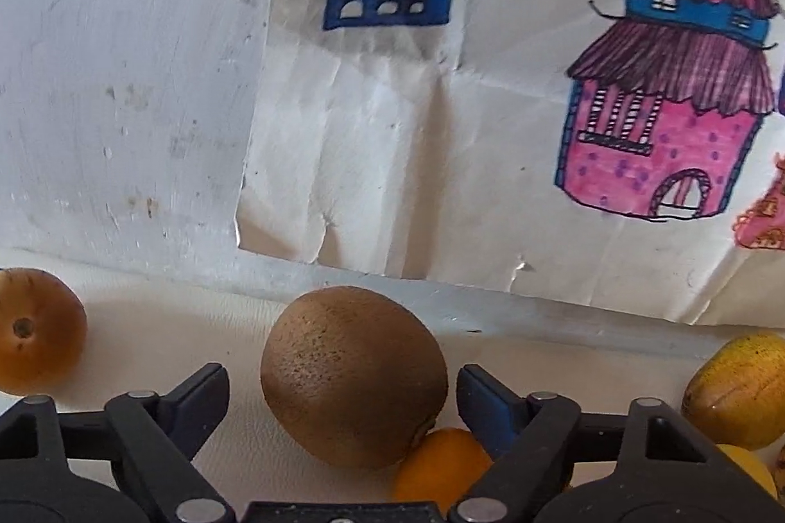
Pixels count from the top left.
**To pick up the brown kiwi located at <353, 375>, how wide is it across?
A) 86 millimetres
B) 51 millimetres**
B

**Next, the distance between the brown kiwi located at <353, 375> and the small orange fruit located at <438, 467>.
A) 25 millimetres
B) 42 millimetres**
B

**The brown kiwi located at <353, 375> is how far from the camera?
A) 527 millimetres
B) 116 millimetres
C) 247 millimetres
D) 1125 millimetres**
B

